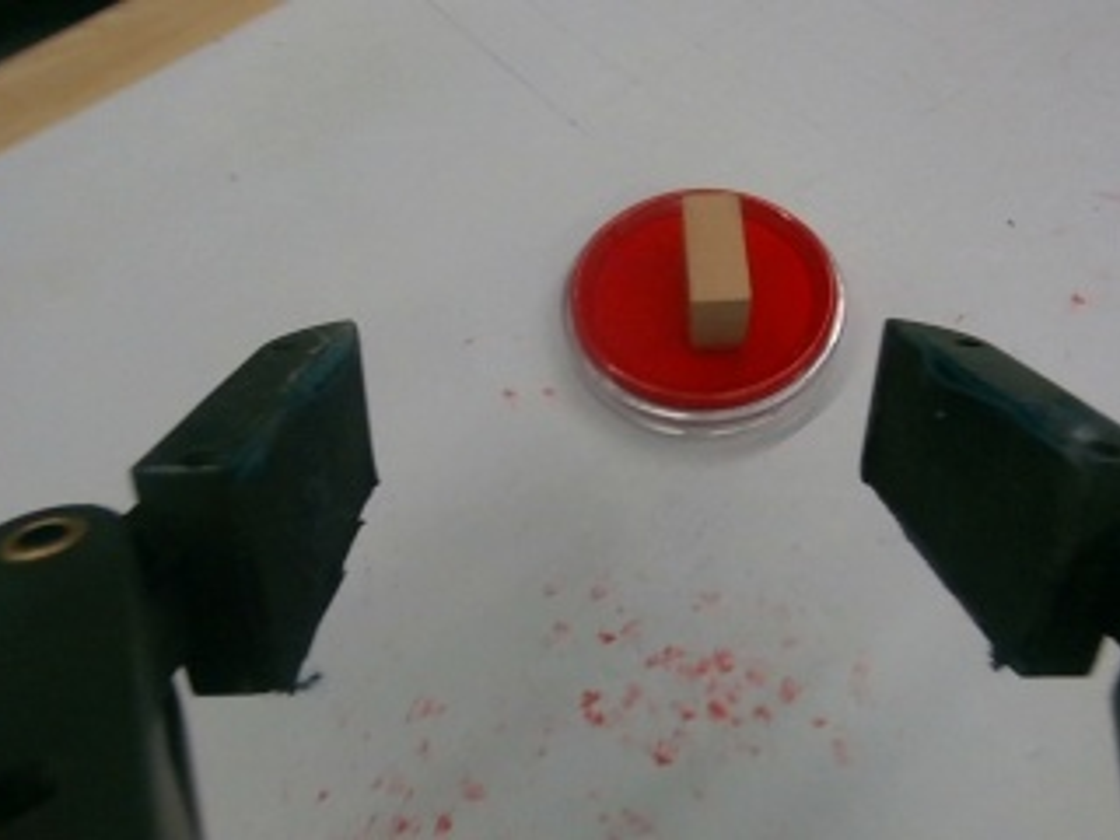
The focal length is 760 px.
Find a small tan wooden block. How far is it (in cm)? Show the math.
Location: (712, 208)
Edge pixels: (713, 193), (723, 346)
Size in pixels = √((723 - 713)² + (346 - 193)²) = 153 px
Real size ≈ 4.1 cm
Depth = focal length × real size / size in pixels = 760 × 4.1 / 153 = 20.4 cm
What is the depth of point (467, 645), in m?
0.192
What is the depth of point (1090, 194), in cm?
23.4
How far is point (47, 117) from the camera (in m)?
0.326
